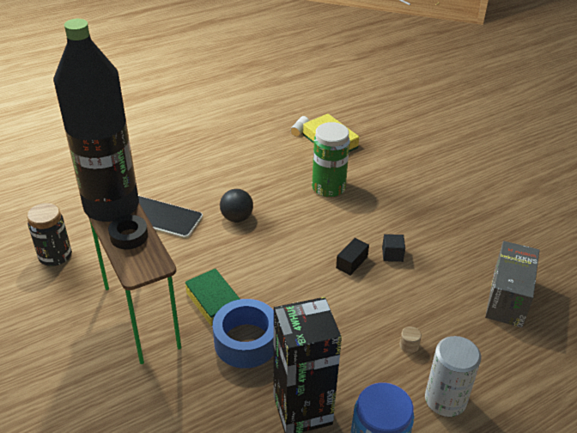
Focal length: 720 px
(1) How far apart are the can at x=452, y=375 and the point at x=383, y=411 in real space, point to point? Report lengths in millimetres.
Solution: 138 mm.
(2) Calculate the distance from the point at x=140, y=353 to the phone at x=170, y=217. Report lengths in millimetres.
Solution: 347 mm.
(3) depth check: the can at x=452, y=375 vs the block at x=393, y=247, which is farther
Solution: The block.
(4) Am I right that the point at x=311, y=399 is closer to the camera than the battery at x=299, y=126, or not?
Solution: Yes.
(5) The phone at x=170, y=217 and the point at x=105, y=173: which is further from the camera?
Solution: The phone at x=170, y=217.
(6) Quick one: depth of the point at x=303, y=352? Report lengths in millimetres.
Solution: 946 mm.
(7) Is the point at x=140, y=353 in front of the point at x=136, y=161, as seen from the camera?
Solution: Yes.
